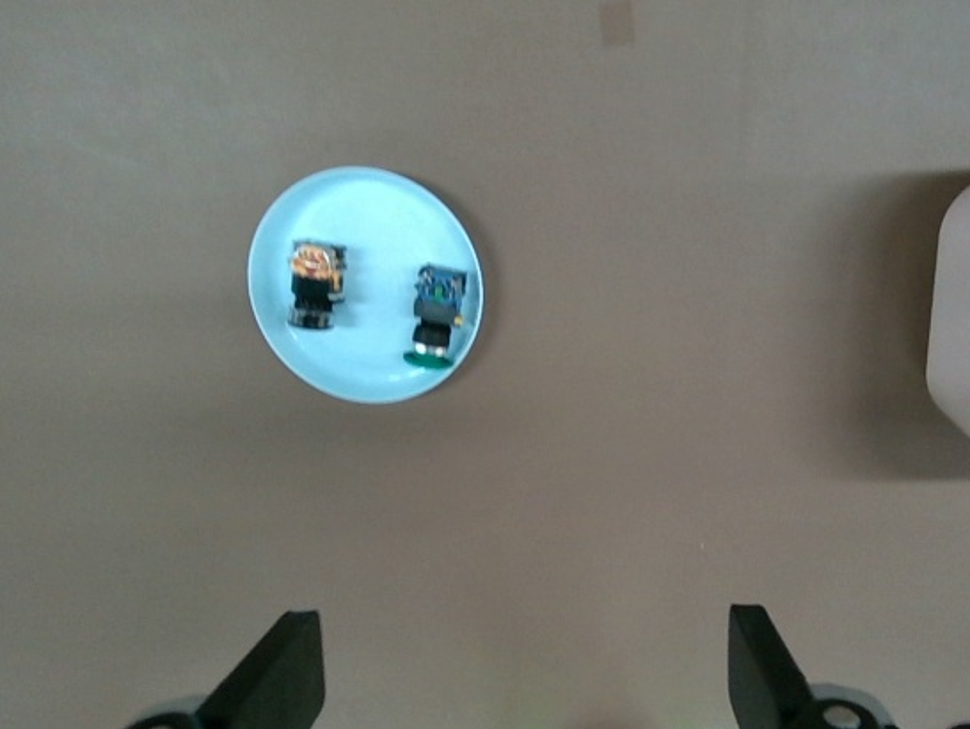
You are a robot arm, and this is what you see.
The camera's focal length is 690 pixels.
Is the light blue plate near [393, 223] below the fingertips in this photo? no
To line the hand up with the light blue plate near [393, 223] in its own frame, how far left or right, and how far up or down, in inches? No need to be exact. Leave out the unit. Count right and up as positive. (-5, 5)
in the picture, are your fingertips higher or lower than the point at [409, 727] higher
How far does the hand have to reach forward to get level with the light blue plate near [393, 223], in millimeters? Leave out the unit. 393
